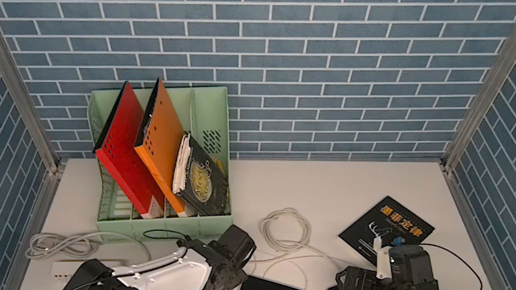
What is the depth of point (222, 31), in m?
0.956
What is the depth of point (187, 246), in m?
0.690
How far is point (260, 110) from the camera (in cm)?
112.7
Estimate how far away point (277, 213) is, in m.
1.100
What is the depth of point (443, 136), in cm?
121.0
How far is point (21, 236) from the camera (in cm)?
111.5
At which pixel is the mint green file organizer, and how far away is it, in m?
(203, 113), 1.068 m
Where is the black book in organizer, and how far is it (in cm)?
(200, 179), 98.5 cm
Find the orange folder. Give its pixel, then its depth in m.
(160, 136), 0.957 m
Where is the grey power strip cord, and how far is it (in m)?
(42, 244), 1.016 m
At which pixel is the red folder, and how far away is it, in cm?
(115, 145), 86.4 cm
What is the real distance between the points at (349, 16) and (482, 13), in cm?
30.0
